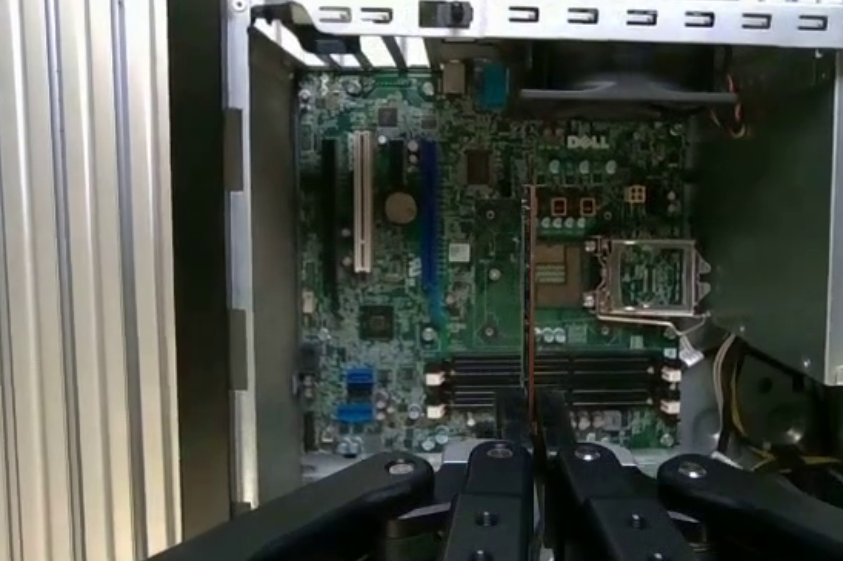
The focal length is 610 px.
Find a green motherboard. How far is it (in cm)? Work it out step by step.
Position in the image: (431, 179)
Endpoints: (300, 264), (695, 253)
Size in the image = √((695 - 300)² + (264 - 253)²) = 395 px
True size ≈ 24.5 cm
Distance from the camera = focal length × true size / size in the image = 610 × 24.5 / 395 = 37.8 cm
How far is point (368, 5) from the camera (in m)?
0.219
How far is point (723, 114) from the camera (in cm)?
33.7
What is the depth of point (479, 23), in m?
0.224
